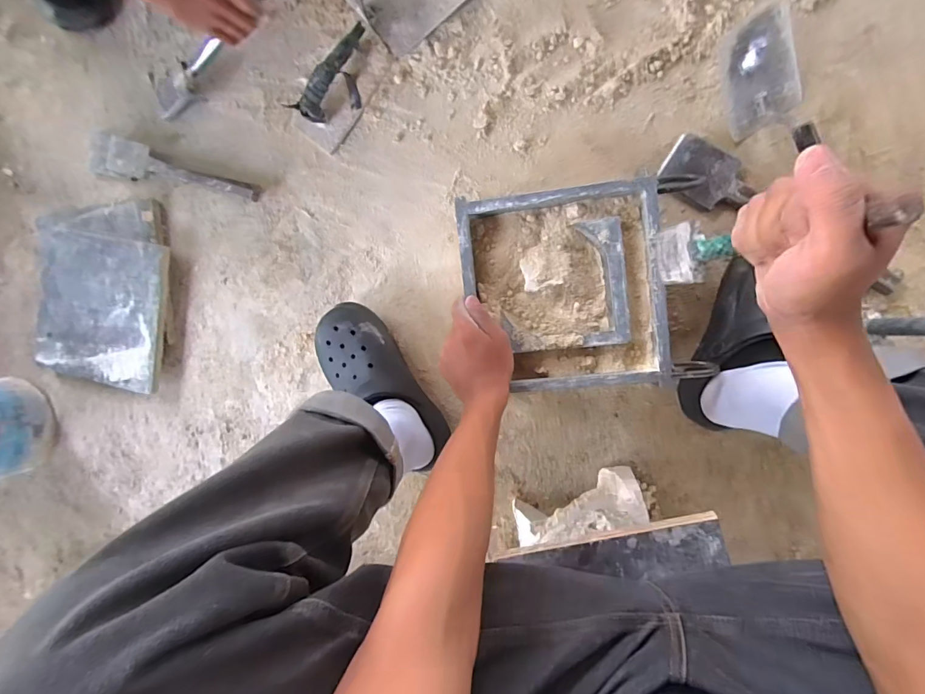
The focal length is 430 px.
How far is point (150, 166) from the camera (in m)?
0.70
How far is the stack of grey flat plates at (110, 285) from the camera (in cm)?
74.7
